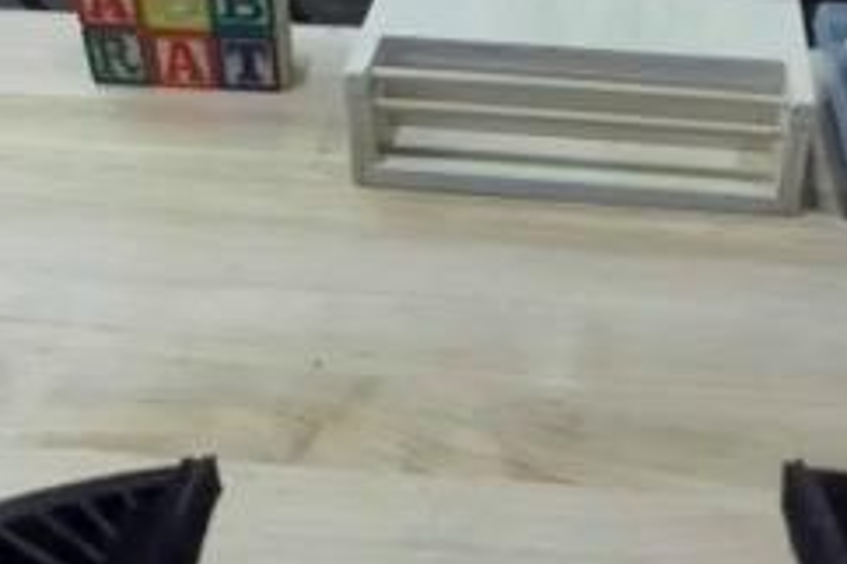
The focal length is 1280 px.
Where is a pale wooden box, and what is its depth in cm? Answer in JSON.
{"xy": [554, 85], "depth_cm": 51.6}
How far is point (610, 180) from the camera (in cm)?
52.1
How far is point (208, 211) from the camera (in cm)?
51.5
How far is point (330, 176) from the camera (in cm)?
53.8
